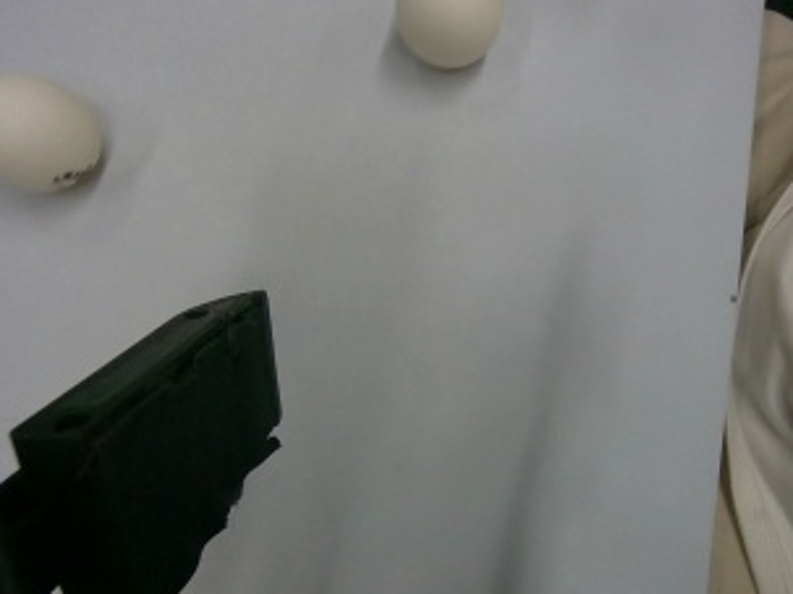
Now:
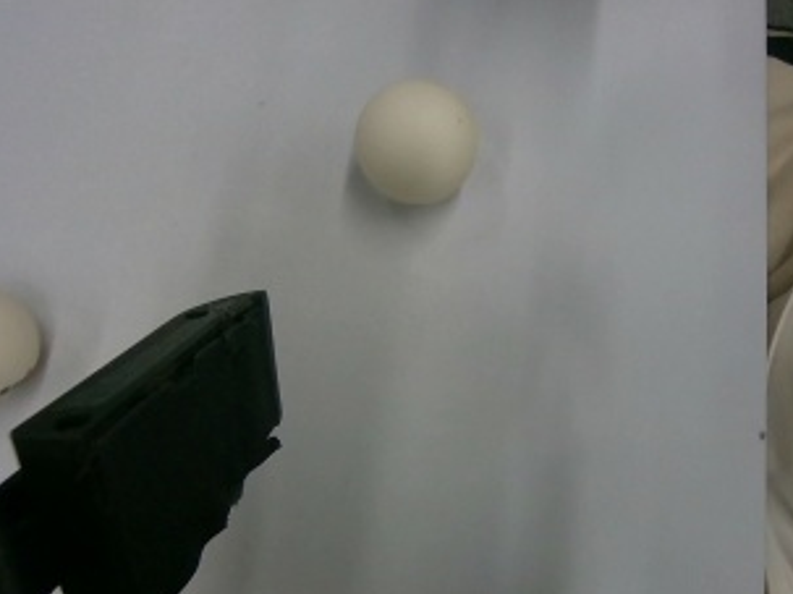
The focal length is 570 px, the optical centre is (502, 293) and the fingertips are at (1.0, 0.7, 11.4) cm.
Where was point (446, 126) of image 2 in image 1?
out of view
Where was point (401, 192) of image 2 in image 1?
[430, 52]
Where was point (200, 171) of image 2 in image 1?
[255, 27]
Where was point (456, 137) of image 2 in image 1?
[484, 1]
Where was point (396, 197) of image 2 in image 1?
[425, 57]
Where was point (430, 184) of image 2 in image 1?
[457, 47]
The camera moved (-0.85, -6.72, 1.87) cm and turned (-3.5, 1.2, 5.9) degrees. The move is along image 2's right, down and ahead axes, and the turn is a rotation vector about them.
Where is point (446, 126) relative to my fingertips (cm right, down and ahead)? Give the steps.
In image 1: out of view, so can't triangulate
Depth by eye ≈ 17.5 cm
Right of the camera = (x - centre x) * depth / focal length = (446 - 502) * 17.5 / 570 = -1.7 cm
Down from the camera = (y - centre y) * depth / focal length = (126 - 293) * 17.5 / 570 = -5.1 cm
Offset = (right, down, depth) - fingertips = (-1.7, -5.1, 17.5) - (1.0, 0.7, 11.4) = (-2.7, -5.8, 6.1) cm
Would closing now pinch that exact spot? no
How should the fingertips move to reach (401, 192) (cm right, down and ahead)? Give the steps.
In image 1: (430, 52)
Lens distortion: small
With the camera's turn undone = (430, 52) rotated by (3.5, -1.2, -5.9) degrees = (389, 19)
Shift in y = 19 - 192 = -173 px
Pixels from centre = 19 - 293 = -274 px
Depth = (focal length * move down - pixels from centre * move ahead) / shift = (570 * (-6.72) - (-274) * 1.87) / (-173) = (-3830.4 - (-512.38)) / (-173) = -3318.02 / (-173) = 19.2 cm
Right of the camera = (x - centre x) * depth / focal length = (401 - 502) * 19.2 / 570 = -3.4 cm
Down from the camera = (y - centre y) * depth / focal length = (192 - 293) * 19.2 / 570 = -3.4 cm
Offset = (right, down, depth) - fingertips = (-3.4, -3.4, 19.2) - (1.0, 0.7, 11.4) = (-4.4, -4.1, 7.8) cm
Would closing now pinch that exact spot? no
